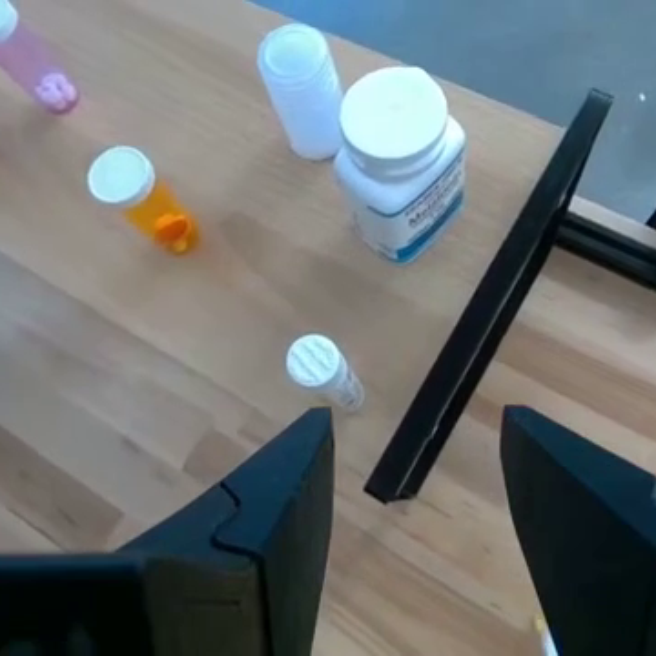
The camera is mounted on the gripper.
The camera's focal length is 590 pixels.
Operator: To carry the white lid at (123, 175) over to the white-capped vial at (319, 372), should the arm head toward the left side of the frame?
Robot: no
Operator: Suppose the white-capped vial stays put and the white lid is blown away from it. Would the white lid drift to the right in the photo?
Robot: no
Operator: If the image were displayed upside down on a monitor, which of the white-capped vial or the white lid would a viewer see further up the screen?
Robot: the white-capped vial
